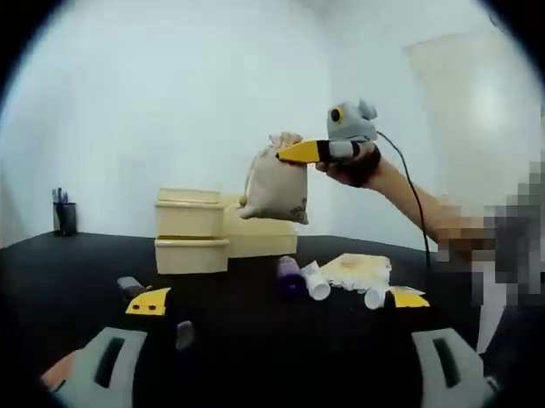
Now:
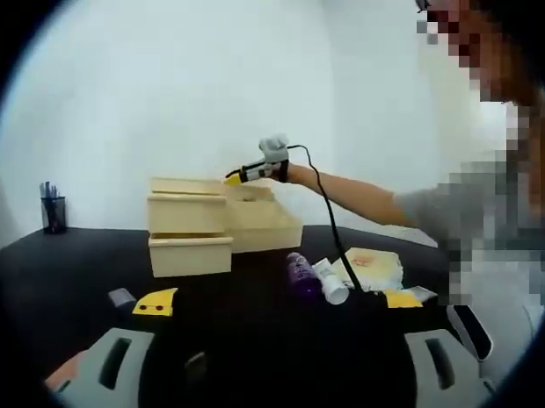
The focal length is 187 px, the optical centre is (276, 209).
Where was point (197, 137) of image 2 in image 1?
[199, 151]
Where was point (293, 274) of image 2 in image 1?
[280, 272]
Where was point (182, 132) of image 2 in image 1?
[185, 146]
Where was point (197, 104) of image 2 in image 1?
[199, 120]
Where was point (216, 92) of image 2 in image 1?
[217, 109]
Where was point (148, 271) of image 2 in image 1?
[152, 270]
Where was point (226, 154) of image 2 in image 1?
[226, 168]
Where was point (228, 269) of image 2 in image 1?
[225, 269]
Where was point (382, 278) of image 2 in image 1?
[368, 278]
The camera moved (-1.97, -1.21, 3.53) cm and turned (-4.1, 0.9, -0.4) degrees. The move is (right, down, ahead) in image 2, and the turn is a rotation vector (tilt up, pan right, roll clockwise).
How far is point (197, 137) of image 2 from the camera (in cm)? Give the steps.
Match in image 1: (199, 151)
Lens distortion: too large to triangulate
Depth by eye ≈ 51.2 cm
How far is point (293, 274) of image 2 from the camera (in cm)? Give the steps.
Match in image 1: (280, 272)
Lens distortion: small
With the camera's turn undone = (280, 272) rotated by (4.1, -0.9, 0.4) degrees = (277, 257)
Parallax in y = 257 - 274 = -17 px
Pixels from centre = 257 - 209 = 48 px
Depth = (focal length * move down - pixels from centre * move ahead) / parallax = (187 * (-1.21) - 48 * 3.53) / (-17) = (-226.27 - 169.44) / (-17) = -395.71 / (-17) = 23.3 cm
